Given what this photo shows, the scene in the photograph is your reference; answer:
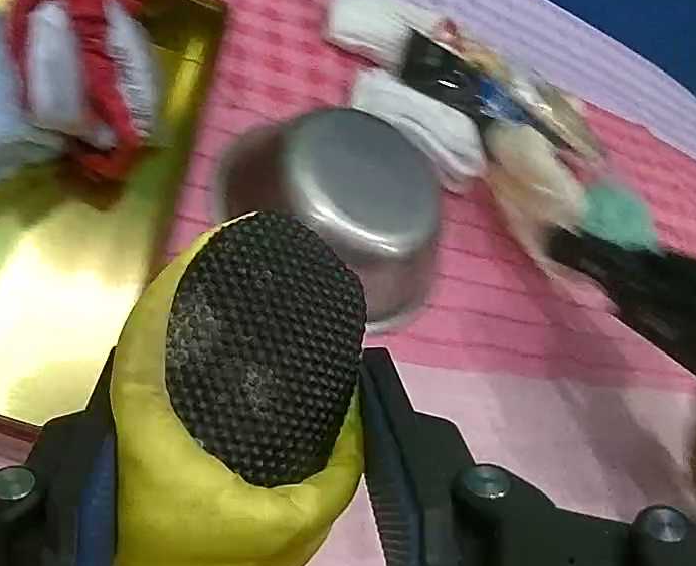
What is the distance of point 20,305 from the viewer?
221 mm

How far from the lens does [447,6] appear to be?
0.505 meters

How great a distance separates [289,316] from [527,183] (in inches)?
10.41

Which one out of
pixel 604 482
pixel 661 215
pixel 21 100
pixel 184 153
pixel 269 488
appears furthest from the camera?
pixel 661 215

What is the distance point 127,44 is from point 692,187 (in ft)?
1.900

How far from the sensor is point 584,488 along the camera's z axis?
31.7 cm

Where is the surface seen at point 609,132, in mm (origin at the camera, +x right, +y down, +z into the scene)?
(252, -133, 540)

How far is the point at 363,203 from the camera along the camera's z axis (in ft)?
0.903

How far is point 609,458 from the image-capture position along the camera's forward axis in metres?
0.336

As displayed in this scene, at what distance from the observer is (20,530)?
0.219ft

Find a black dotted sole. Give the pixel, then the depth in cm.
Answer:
[229, 459], 9.3 cm

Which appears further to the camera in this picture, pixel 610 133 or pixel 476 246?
pixel 610 133

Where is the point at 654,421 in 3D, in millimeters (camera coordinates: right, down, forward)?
(207, 96, 374)

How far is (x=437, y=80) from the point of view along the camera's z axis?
1.223ft

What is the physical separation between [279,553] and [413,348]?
21.4 cm

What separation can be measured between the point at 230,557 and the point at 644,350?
0.385m

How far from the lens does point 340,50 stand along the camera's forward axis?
400 millimetres

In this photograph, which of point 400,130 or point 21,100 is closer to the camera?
point 21,100

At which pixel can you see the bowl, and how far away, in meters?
(336, 208), 0.266 meters
